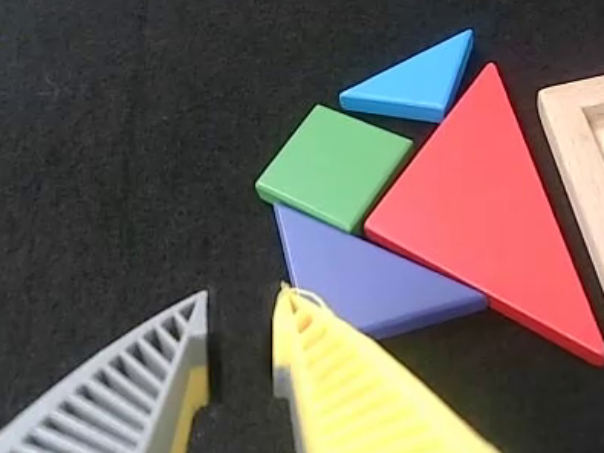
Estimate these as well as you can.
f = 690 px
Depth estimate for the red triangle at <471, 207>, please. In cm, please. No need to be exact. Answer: about 19 centimeters
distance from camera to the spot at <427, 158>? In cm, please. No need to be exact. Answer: about 20 centimeters
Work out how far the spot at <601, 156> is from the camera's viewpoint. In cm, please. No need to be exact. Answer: about 20 centimeters
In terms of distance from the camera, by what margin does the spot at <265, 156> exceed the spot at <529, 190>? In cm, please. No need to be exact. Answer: about 4 centimeters
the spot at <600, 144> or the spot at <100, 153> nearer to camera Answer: the spot at <600, 144>
